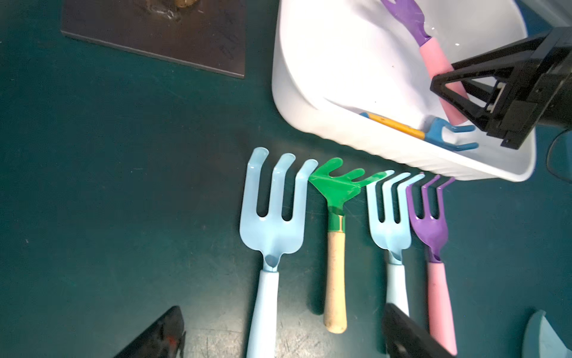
> Quick sanity check: pixel x=458, y=24 more than 15 centimetres out from the camera? True or false?
true
> Quick sanity check: pixel x=210, y=26 more than 13 centimetres out from the camera? True or false?
true
> Quick sanity check: pixel x=248, y=74 more than 51 centimetres out from the camera? True or false?
false
> Quick sanity check: pixel x=213, y=196 more than 40 centimetres out from the camera? True or false?
false
